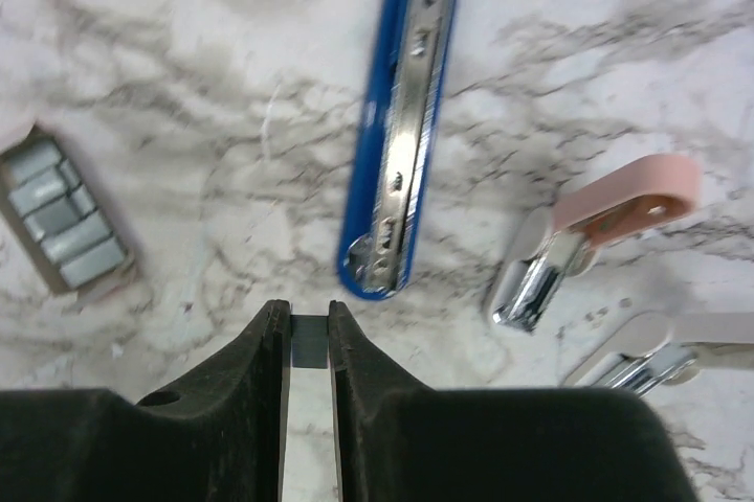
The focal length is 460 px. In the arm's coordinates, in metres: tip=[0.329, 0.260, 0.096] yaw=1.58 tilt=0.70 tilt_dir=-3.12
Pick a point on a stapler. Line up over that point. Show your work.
Stapler: pixel (644, 196)
Where the gripper would land: (318, 264)
Gap right in the image ~ 0.118 m
Gap up in the image ~ 0.035 m
Image right, in the arm's axes = (cos(yaw), sin(yaw)) = (cos(1.58), sin(1.58)) = (-0.009, 1.000)
Image up, in the arm's axes = (-sin(yaw), cos(yaw)) = (-1.000, -0.009)
Move = gap right * image right + gap up * image up = 0.118 * (-0.009, 1.000) + 0.035 * (-1.000, -0.009) = (-0.036, 0.118) m
Target = tip + move = (0.329, 0.260) + (-0.036, 0.118) = (0.293, 0.378) m
Distance to move = sqrt((-0.036)**2 + 0.118**2) = 0.123 m
Lined up already (within 0.02 m)? 0.123 >= 0.02, so no
